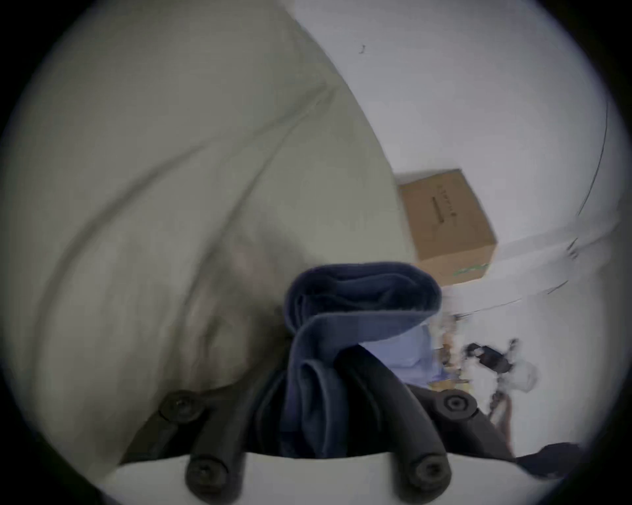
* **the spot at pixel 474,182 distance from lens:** 99.4 cm
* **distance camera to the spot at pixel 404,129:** 81.0 cm
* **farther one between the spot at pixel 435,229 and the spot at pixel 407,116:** the spot at pixel 435,229
